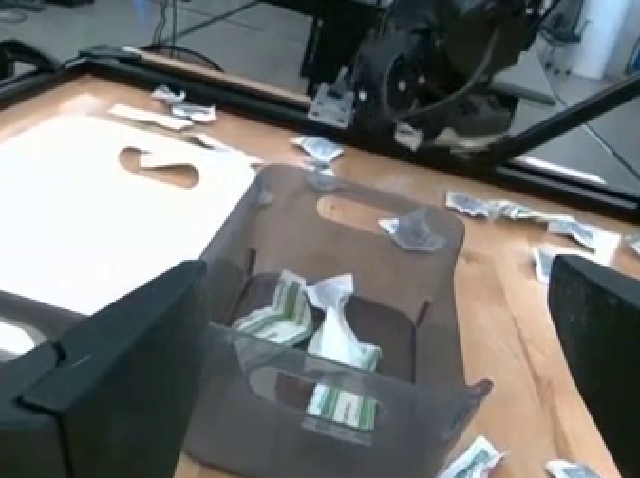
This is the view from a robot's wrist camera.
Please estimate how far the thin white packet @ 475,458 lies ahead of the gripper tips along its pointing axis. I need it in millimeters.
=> The thin white packet @ 475,458: 145 millimetres.
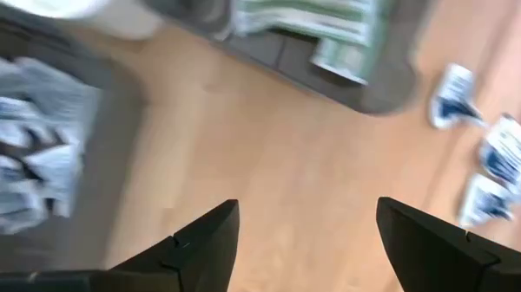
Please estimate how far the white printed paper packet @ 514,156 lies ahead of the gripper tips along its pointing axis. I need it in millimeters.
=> The white printed paper packet @ 514,156: 115 millimetres.
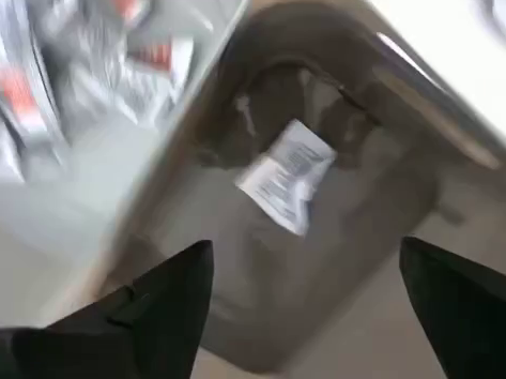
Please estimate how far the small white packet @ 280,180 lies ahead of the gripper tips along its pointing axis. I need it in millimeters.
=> The small white packet @ 280,180: 78 millimetres.
